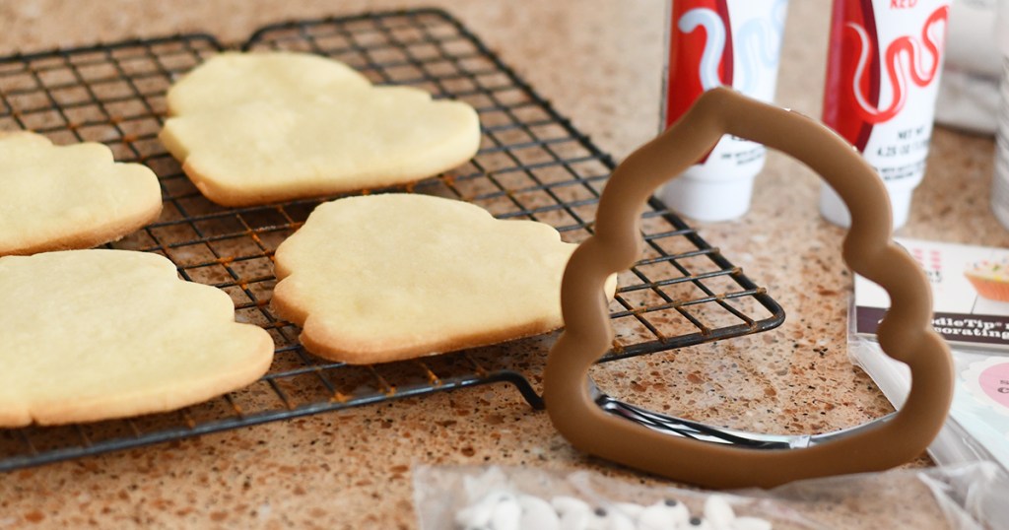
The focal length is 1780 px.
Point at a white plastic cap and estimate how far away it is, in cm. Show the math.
Location: (708, 198)
Edge pixels: (659, 196), (749, 199)
Apparent span = sqrt((749 - 659)^2 + (199 - 196)^2) = 90 px
Physical span ≈ 2.8 cm
Depth = focal length * physical span / apparent span = 1780 * 2.8 / 90 = 55.4 cm
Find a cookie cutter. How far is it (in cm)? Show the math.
Location: (716, 442)
Edge pixels: (562, 302), (943, 342)
Apparent span = sqrt((943 - 562)^2 + (342 - 302)^2) = 383 px
Physical span ≈ 8.9 cm
Depth = focal length * physical span / apparent span = 1780 * 8.9 / 383 = 41.4 cm
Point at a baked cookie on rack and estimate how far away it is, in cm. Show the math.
Location: (415, 279)
Edge pixels: (279, 279), (560, 276)
Apparent span = sqrt((560 - 279)^2 + (279 - 276)^2) = 281 px
Physical span ≈ 7.4 cm
Depth = focal length * physical span / apparent span = 1780 * 7.4 / 281 = 46.9 cm
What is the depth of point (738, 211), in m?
0.560
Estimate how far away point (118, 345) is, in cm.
43.5
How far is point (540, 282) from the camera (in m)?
0.469
